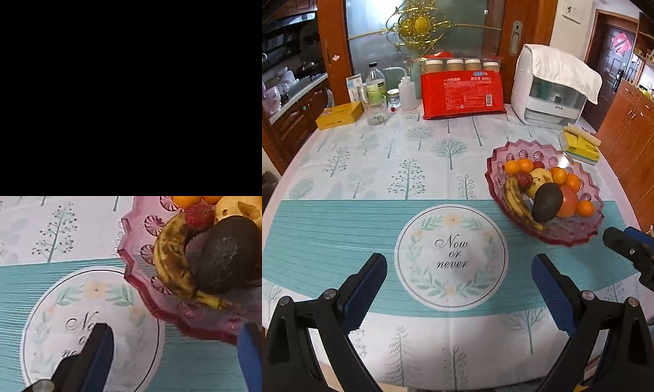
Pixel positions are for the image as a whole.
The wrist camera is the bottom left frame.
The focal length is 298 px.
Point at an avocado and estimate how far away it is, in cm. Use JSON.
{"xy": [225, 253], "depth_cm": 26.9}
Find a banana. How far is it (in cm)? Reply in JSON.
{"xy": [172, 258], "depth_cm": 30.0}
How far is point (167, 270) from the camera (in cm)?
29.3
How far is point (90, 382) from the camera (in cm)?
8.3
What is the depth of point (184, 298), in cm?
28.8
